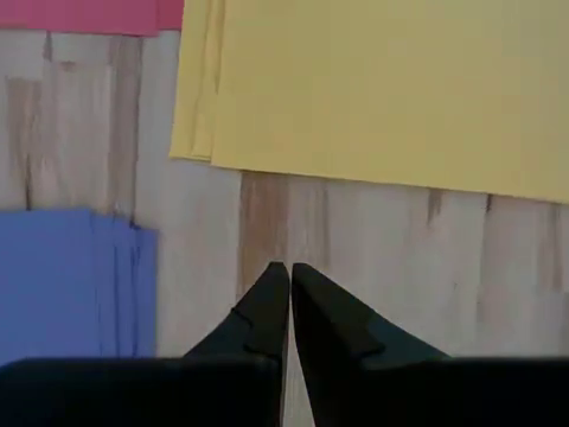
the spot at 439,29 camera distance: 27.6 centimeters
the spot at 61,104 depth (from camera): 24.2 centimeters
further back: the spot at 223,354 or the spot at 504,142: The spot at 504,142
viewer distance to the spot at 162,343: 26.0 centimeters
distance camera to the spot at 229,84: 25.7 centimeters
the spot at 229,84–the spot at 162,343 distance: 18.3 centimeters
sensor-to-spot at 504,145 distance: 29.1 centimeters
